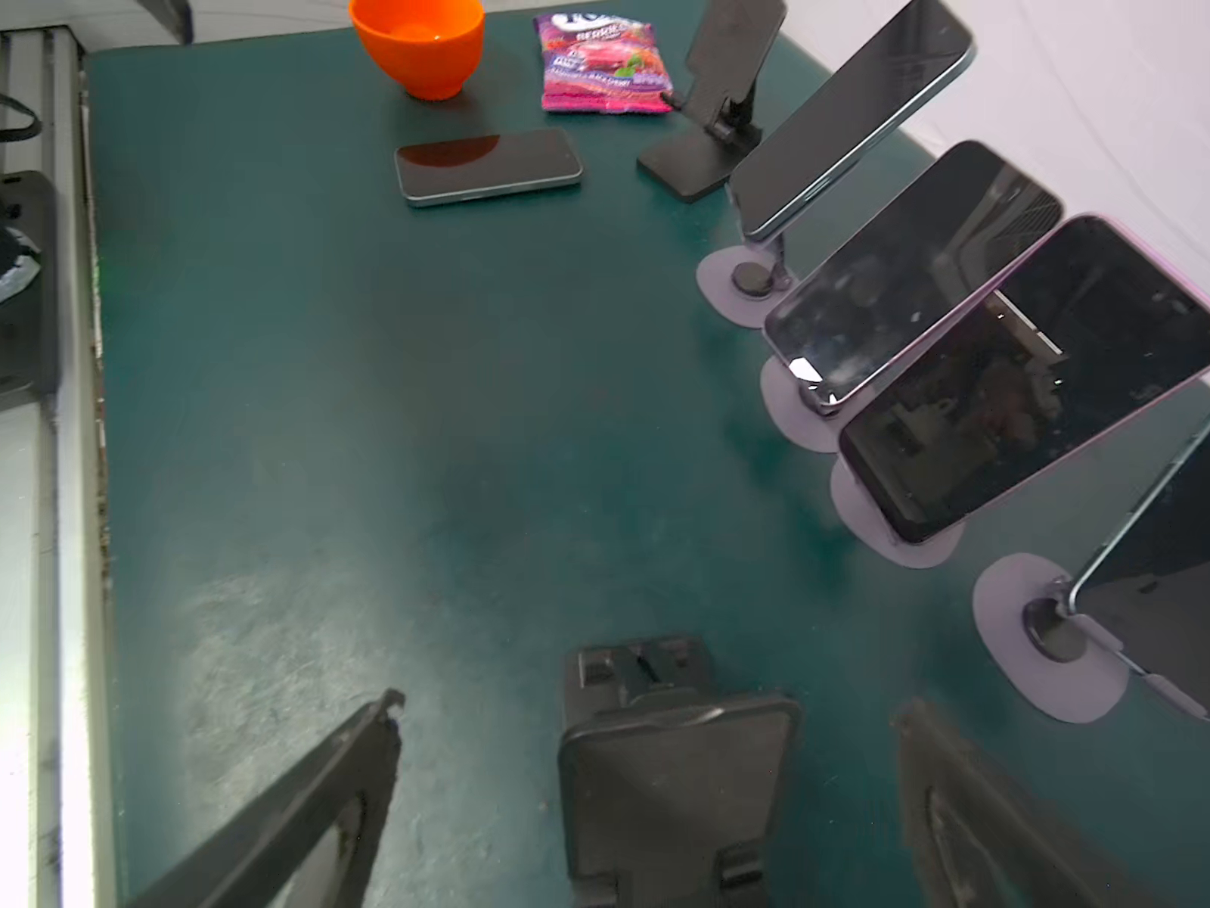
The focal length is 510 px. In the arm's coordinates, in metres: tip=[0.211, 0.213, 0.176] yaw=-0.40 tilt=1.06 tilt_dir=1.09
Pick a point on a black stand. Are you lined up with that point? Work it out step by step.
Black stand: at (673, 778)
Where the gripper would land if lowered straight down: (618, 749)
Offset right in the image ≈ 0.017 m
Offset up in the image ≈ -0.006 m
Image right, in the arm's axes = (cos(yaw), sin(yaw)) = (cos(-0.40), sin(-0.40)) = (0.921, -0.389)
Image up, in the arm's axes = (-sin(yaw), cos(yaw)) = (0.389, 0.921)
Move = offset right × image right + offset up × image up = 0.017 × (0.921, -0.389) + (-0.006) × (0.389, 0.921) = (0.013, -0.012) m
Target = tip + move = (0.211, 0.213) + (0.013, -0.012) = (0.224, 0.201) m
Distance to move = √(0.013² + (-0.012)²) = 0.018 m
Lined up (within 0.02 m)? 0.018 < 0.02, so yes
